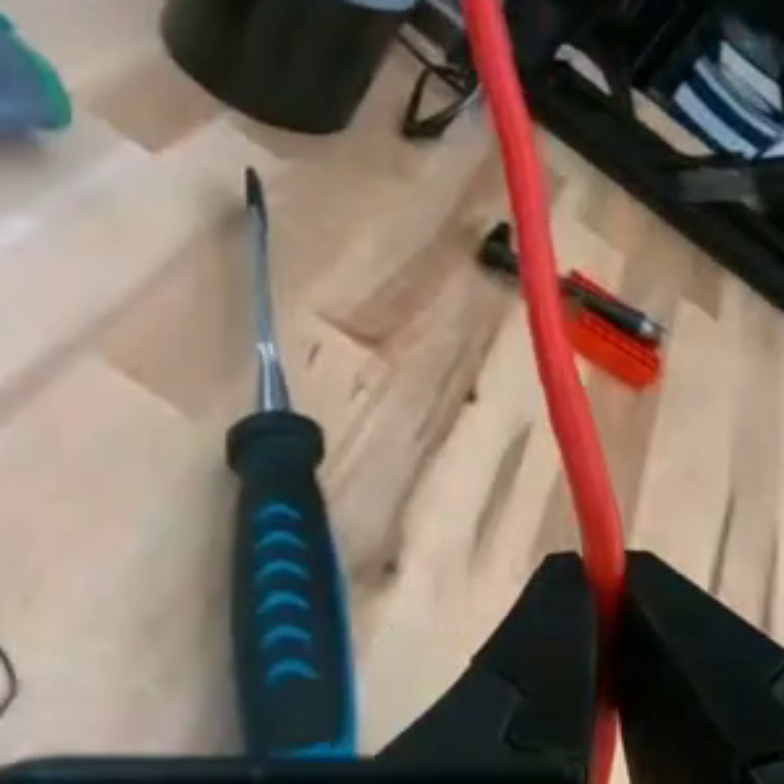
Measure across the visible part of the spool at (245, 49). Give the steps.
Physical size ≈ 10.4 cm
Opposite edges: (169, 49), (386, 49)
Size in pixels = 386 - 169 = 217 px
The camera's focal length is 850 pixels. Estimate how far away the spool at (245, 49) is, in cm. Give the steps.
Distance from the camera = focal length × physical size / size in pixels = 850 × 10.4 / 217 = 40.7 cm
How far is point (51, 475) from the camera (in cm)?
25.6
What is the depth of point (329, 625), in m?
0.24
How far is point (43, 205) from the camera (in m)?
0.31
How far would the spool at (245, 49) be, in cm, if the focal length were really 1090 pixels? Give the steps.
Distance from the camera = focal length × physical size / size in pixels = 1090 × 10.4 / 217 = 52.2 cm
